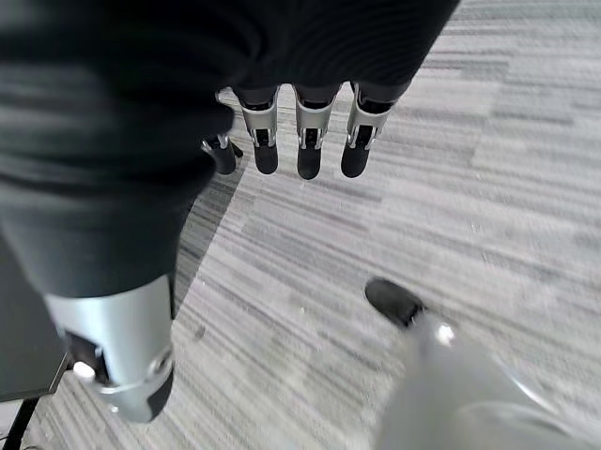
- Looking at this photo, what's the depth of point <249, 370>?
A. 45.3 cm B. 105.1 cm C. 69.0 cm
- C.
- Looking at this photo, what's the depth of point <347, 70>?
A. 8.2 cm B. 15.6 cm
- A.
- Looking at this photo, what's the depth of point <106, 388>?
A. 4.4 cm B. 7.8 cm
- B.
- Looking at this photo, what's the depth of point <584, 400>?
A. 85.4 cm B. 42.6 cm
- B.
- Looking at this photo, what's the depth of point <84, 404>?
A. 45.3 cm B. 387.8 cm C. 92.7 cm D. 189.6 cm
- C.
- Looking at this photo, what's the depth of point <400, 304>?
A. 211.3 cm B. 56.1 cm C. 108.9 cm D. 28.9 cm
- B.
